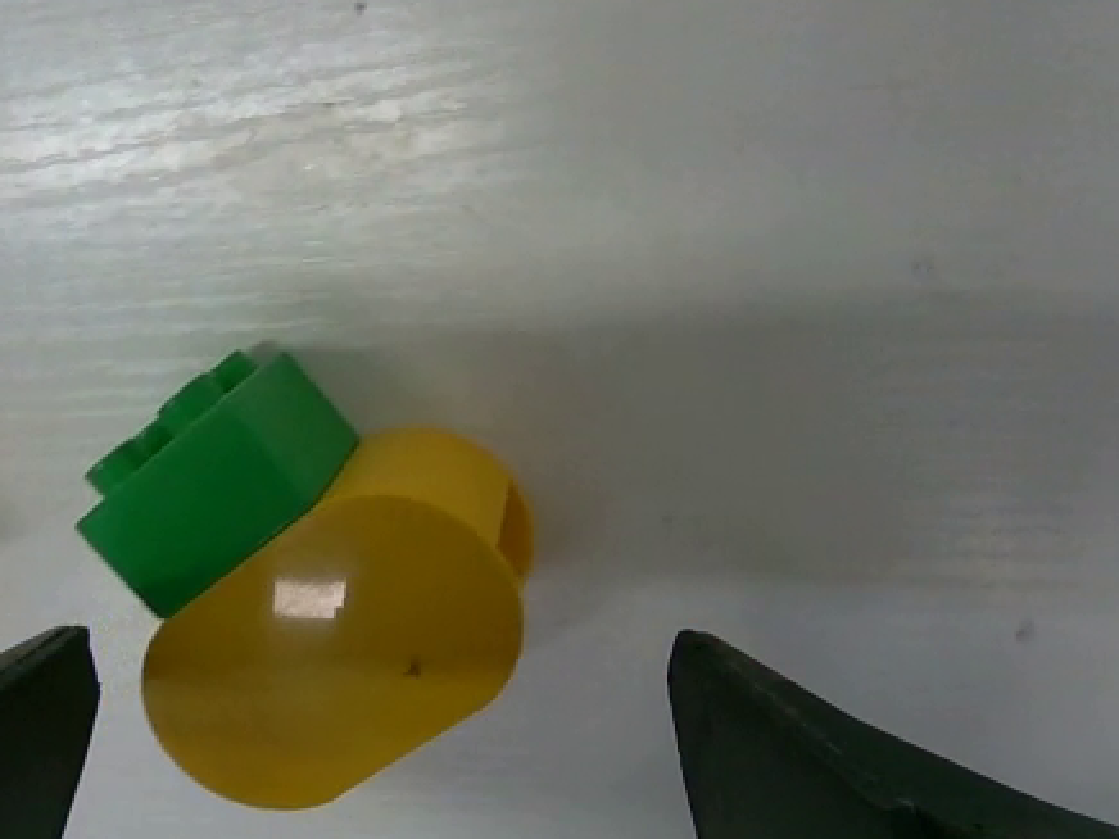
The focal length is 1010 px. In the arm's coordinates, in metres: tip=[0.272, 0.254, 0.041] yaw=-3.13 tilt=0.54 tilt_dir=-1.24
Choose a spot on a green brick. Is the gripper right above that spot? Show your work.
Green brick: at (250, 445)
Where the gripper would land: (378, 658)
Offset right in the image: about -0.016 m
Offset up in the image: about 0.033 m
Image right, in the arm's axes = (cos(yaw), sin(yaw)) = (cos(-3.13), sin(-3.13)) = (-1.000, -0.012)
Image up, in the arm's axes = (-sin(yaw), cos(yaw)) = (0.012, -1.000)
Move = offset right * image right + offset up * image up = -0.016 * (-1.000, -0.012) + 0.033 * (0.012, -1.000) = (0.016, -0.033) m
Goal = tip + move = (0.272, 0.254) + (0.016, -0.033) = (0.288, 0.221) m
Length of the move = sqrt(0.016^2 + (-0.033)^2) = 0.037 m
Lined up (within 0.02 m)? 0.037 >= 0.02, so no
